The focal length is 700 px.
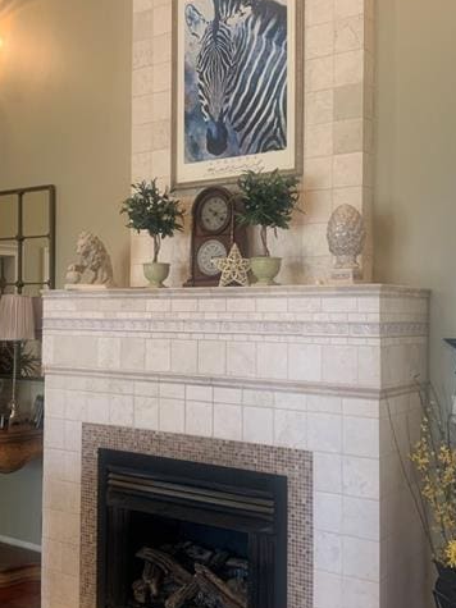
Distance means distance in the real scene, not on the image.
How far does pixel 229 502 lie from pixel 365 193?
1.45m

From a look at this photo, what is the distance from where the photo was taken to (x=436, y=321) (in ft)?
9.80

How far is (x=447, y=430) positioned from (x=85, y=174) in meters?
2.41

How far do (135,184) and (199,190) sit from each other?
13.7 inches

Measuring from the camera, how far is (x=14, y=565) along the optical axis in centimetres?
402

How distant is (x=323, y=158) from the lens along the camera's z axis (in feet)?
10.3

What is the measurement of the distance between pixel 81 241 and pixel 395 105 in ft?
5.29

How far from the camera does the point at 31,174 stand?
428cm

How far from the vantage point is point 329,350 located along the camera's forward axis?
2733 mm

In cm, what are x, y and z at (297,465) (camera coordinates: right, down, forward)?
(28, 65, 284)

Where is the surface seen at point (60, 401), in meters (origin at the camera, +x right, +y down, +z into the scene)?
(-0.84, 0.49, 3.51)

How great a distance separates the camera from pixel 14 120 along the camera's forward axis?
14.4ft

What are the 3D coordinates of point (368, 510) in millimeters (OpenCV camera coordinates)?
(525, 774, 2673)

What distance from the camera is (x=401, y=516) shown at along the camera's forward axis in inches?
111

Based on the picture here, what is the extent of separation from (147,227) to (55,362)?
0.84 m

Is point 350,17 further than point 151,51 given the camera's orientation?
No

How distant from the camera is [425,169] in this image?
9.88 ft

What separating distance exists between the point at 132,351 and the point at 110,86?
1.61 meters

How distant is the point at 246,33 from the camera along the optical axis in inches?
133

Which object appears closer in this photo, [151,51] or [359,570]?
[359,570]
